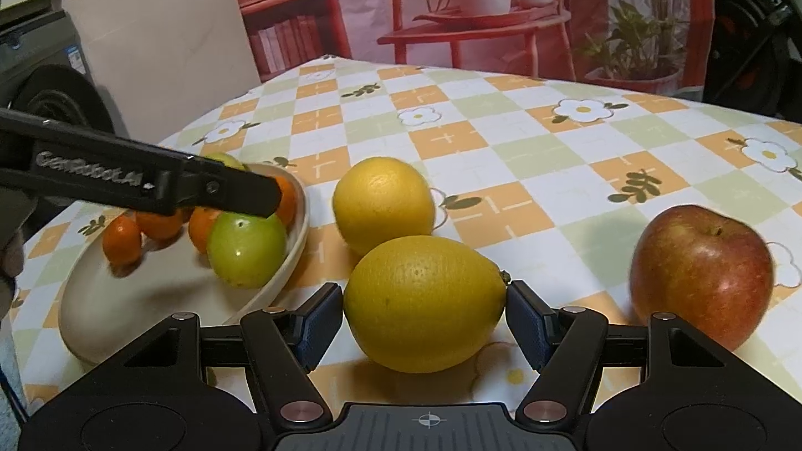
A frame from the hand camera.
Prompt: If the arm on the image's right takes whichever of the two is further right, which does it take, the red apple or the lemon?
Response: the red apple

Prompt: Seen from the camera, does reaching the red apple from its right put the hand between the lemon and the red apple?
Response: no

